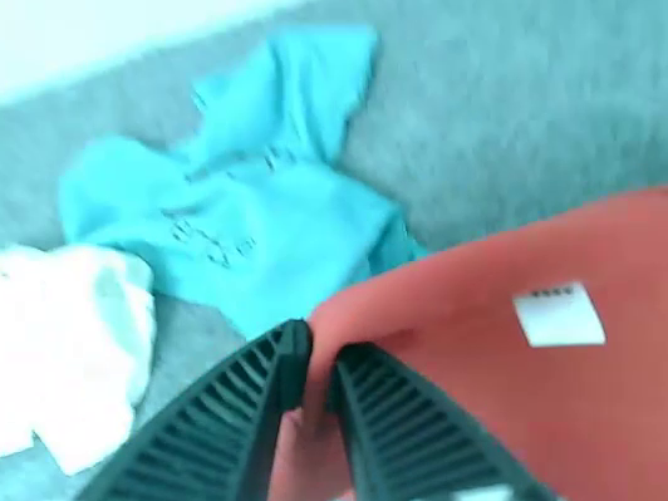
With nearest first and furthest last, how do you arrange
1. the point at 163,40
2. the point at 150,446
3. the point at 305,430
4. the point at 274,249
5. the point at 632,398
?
the point at 150,446 < the point at 305,430 < the point at 632,398 < the point at 274,249 < the point at 163,40

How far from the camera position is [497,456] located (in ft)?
0.284

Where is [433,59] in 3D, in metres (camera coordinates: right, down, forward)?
(0.073, -0.139, 0.410)

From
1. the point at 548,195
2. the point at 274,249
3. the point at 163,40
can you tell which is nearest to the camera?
the point at 274,249

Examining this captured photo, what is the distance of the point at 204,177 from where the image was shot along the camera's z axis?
1.235 ft

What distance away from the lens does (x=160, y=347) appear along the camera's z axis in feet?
1.237

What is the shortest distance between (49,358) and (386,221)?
21.8cm

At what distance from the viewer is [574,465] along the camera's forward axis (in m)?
0.156

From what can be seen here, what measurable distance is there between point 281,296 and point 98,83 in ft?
0.842

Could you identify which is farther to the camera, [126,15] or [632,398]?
[126,15]

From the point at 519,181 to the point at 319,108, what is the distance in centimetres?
14.3

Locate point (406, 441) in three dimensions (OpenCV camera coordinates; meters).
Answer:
(0.012, 0.031, 0.093)

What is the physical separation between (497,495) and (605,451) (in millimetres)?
100

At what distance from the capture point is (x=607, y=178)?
36.2 cm

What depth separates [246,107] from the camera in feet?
1.281

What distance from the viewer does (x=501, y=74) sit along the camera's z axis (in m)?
0.398

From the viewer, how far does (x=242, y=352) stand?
0.116 metres

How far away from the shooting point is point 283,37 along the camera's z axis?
1.312 feet

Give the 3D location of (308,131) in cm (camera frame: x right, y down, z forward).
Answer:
(-1.7, -8.0, 38.0)

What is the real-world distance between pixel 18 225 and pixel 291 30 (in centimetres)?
24.9

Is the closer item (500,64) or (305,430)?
(305,430)

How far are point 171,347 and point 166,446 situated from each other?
298mm

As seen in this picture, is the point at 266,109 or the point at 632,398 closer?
the point at 632,398
